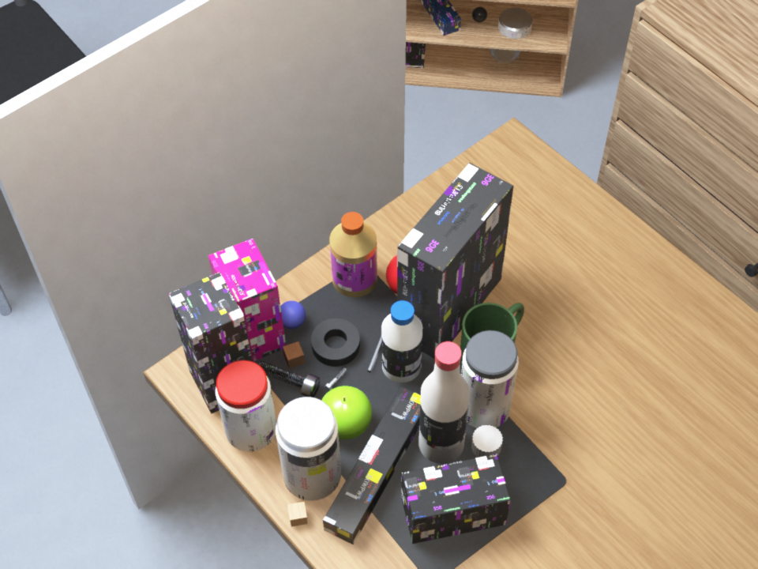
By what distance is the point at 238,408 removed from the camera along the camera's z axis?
1506 millimetres

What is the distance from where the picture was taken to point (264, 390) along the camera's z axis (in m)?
1.505

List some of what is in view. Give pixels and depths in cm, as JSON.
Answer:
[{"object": "bottle", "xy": [401, 343], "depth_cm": 157.3}]

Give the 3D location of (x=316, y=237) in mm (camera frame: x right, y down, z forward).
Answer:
(-120, -90, 2308)

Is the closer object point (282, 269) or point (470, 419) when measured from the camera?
point (470, 419)

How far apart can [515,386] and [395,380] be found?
16.4cm

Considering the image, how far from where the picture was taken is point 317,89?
6.562 feet

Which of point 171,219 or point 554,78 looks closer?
point 171,219

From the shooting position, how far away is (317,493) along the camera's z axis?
153.5 cm

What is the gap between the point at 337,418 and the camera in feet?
5.116

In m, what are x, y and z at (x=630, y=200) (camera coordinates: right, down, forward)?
(0.557, -0.186, 2.681)

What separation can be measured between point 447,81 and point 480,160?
1.377m

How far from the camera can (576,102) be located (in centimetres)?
317.4

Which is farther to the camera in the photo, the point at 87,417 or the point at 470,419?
the point at 87,417

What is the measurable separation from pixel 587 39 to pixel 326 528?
2128 millimetres

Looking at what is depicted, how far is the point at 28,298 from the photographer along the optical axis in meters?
2.839

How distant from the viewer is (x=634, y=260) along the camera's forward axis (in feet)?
5.805

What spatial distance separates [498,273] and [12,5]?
1551 millimetres
